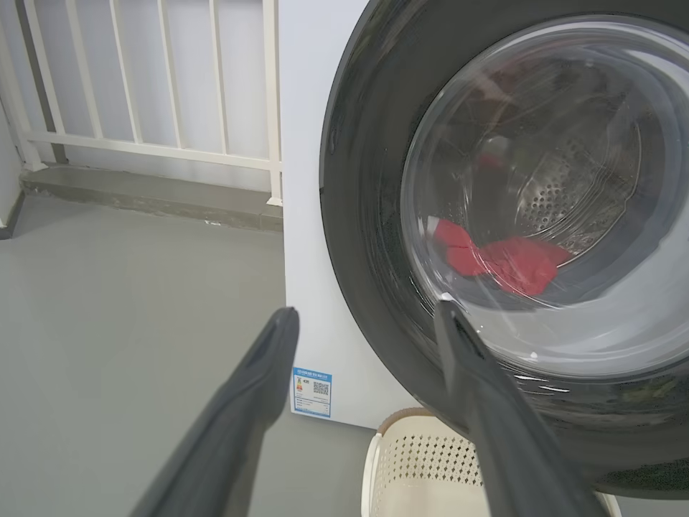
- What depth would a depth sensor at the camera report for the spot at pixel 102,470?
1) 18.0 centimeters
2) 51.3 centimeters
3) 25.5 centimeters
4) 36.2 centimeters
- 2
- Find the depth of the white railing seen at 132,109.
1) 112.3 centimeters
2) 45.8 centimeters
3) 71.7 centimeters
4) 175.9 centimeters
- 1
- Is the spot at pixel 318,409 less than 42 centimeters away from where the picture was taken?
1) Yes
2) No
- 2
